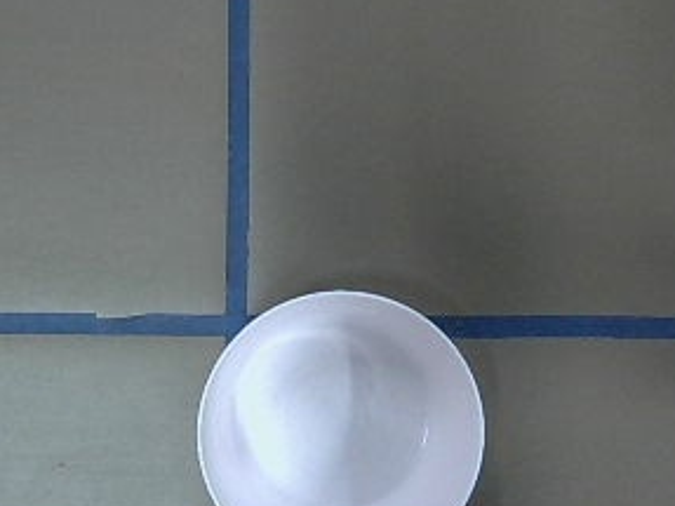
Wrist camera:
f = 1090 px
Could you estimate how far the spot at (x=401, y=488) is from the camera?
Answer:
The z-distance from the camera to the spot at (x=401, y=488) is 0.49m.
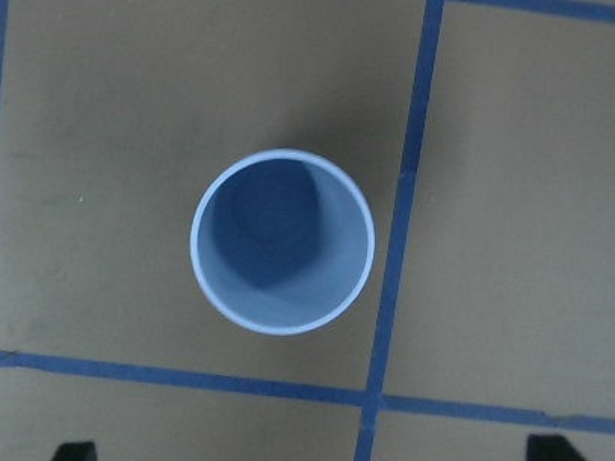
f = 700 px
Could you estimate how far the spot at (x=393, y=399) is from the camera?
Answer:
The z-distance from the camera to the spot at (x=393, y=399) is 0.43m.
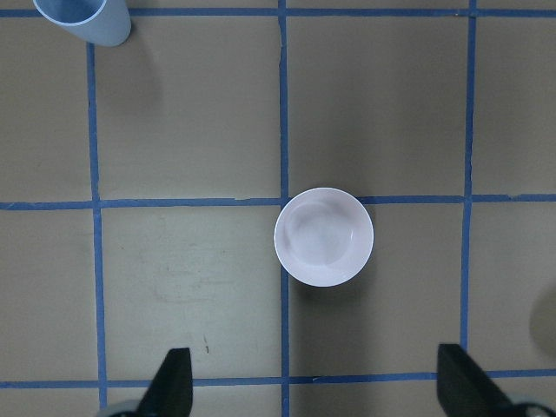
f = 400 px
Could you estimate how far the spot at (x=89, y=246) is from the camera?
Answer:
The z-distance from the camera to the spot at (x=89, y=246) is 0.52m.
